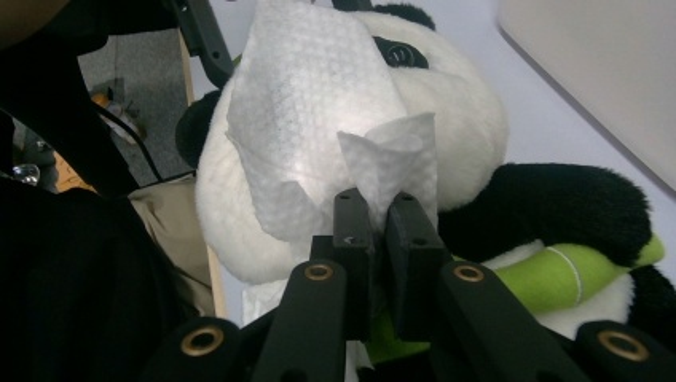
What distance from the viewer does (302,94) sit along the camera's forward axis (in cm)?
11.9

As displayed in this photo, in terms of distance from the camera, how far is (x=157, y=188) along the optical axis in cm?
39.2

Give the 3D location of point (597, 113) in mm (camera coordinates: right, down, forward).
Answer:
(190, -57, 252)

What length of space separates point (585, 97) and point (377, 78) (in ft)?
0.725

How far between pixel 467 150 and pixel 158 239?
12.70 inches

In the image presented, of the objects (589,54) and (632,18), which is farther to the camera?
(589,54)

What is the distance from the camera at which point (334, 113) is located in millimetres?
114

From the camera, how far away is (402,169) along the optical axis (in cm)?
9.6

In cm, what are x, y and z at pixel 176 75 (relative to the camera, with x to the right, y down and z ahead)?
(-62.2, -44.6, 132.7)

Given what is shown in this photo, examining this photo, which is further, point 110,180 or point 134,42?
point 134,42

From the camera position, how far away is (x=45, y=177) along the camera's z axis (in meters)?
1.123

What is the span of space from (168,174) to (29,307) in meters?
0.927

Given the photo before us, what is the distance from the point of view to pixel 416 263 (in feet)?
0.240

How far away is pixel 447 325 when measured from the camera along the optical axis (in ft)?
0.220

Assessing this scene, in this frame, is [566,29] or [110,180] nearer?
[566,29]

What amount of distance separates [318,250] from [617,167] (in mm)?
261

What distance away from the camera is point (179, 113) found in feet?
4.045

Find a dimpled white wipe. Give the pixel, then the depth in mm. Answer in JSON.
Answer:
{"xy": [319, 120], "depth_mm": 114}
